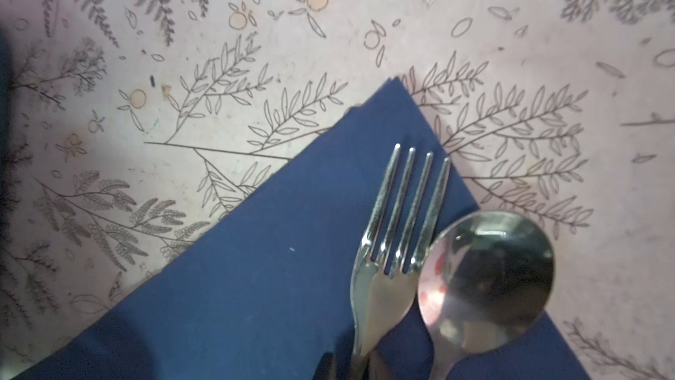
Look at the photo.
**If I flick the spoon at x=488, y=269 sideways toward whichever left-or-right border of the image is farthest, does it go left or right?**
Left

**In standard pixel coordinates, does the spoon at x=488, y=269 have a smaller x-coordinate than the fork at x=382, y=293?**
No

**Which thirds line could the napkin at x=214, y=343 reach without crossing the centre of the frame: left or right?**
Left

